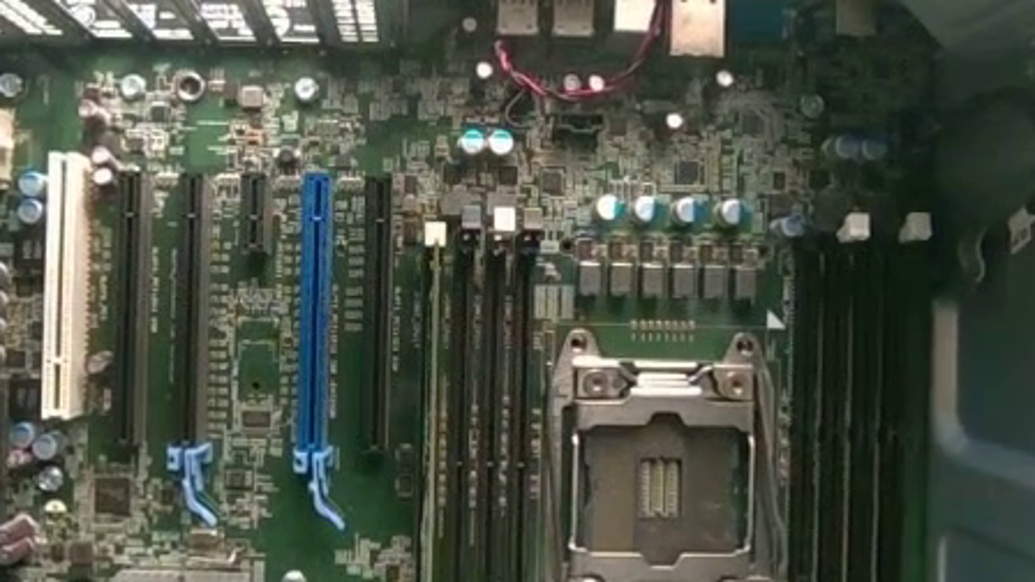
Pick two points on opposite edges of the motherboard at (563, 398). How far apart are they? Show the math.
True size ≈ 29.7 cm
Endpoints: (8, 391), (893, 403)
Apparent size = sqrt((893 - 8)^2 + (403 - 391)^2) = 885 px
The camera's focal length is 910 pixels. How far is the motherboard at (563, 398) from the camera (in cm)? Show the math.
Distance from the camera = focal length * true size / apparent size = 910 * 29.7 / 885 = 30.5 cm
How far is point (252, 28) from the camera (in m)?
0.29
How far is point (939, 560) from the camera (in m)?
0.30
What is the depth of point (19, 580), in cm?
30.5
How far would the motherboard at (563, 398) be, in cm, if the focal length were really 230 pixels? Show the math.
Distance from the camera = focal length * true size / apparent size = 230 * 29.7 / 885 = 7.7 cm
